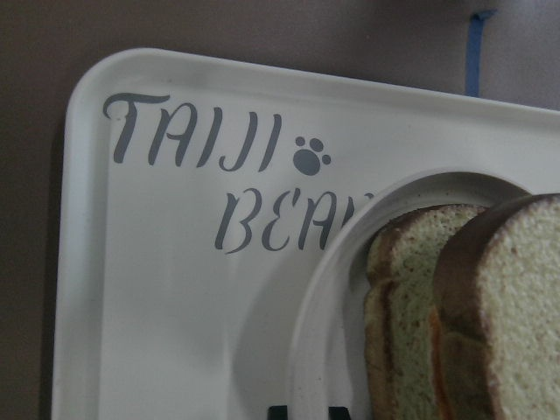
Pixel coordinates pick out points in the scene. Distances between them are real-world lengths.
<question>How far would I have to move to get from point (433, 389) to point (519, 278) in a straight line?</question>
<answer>about 0.057 metres</answer>
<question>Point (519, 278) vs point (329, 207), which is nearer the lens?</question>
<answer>point (519, 278)</answer>
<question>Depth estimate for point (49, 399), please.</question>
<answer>about 0.162 metres</answer>
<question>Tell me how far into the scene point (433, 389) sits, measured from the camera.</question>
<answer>about 0.168 metres</answer>
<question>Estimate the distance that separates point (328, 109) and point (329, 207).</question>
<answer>about 0.050 metres</answer>
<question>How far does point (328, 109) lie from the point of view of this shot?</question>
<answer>about 0.208 metres</answer>
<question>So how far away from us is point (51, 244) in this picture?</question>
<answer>about 0.166 metres</answer>
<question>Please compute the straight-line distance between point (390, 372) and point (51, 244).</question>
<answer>about 0.155 metres</answer>
